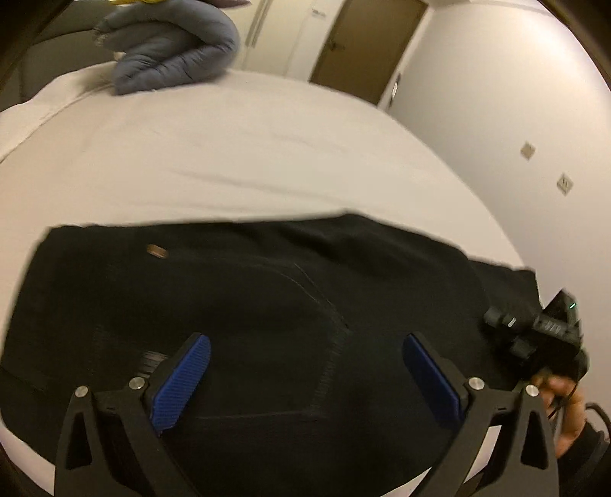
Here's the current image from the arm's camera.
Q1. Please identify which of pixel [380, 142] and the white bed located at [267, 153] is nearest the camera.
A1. The white bed located at [267, 153]

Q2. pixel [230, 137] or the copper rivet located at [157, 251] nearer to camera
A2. The copper rivet located at [157, 251]

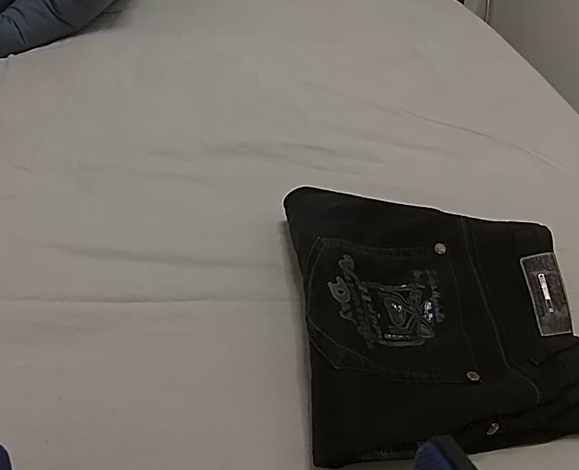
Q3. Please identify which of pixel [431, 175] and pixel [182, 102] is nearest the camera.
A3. Pixel [431, 175]

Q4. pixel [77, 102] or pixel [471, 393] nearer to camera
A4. Pixel [471, 393]

